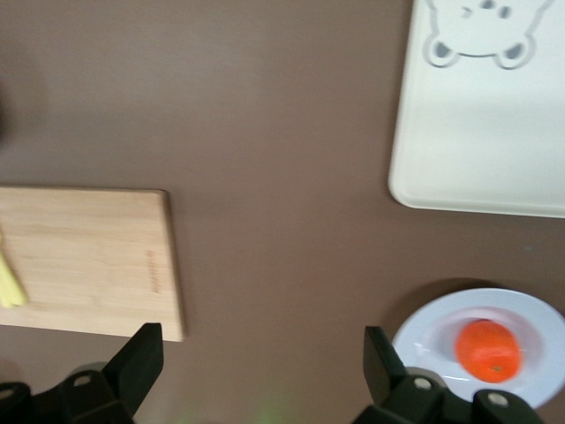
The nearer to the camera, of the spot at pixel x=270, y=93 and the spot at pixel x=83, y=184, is the spot at pixel x=270, y=93.
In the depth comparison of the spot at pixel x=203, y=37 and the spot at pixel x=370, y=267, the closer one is the spot at pixel x=203, y=37.
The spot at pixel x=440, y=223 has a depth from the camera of 42.0 cm.
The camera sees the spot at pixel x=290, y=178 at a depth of 42.4 cm.
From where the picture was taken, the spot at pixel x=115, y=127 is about 42.9 cm away.
